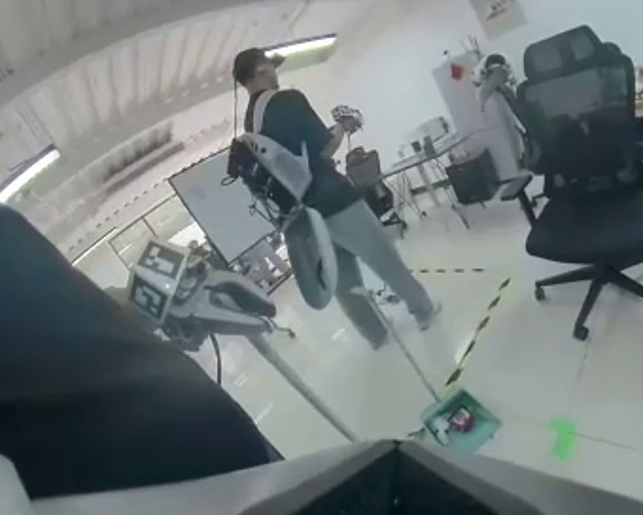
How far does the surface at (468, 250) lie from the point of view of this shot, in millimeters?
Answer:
~2027 millimeters
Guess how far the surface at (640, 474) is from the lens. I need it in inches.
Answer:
~12.6 inches
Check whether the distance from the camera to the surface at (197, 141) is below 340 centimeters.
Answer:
no
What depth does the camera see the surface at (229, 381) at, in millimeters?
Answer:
~2640 millimeters
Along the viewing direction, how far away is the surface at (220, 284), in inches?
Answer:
~16.3 inches
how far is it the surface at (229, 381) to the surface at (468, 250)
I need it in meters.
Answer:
~2.464 meters
